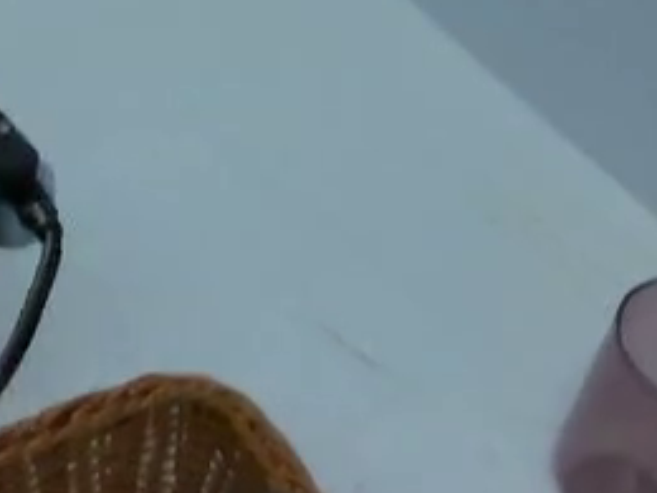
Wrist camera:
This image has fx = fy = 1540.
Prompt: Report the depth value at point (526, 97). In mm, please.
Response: Roughly 838 mm.

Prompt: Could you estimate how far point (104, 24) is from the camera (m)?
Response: I'd estimate 0.808 m.

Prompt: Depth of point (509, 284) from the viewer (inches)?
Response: Somewhere near 29.2 in.

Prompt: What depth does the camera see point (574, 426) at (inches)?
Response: Point (574, 426) sits about 25.2 in away.

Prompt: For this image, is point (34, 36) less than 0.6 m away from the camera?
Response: no

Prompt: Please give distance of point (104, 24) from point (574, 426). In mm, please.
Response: Somewhere around 334 mm.

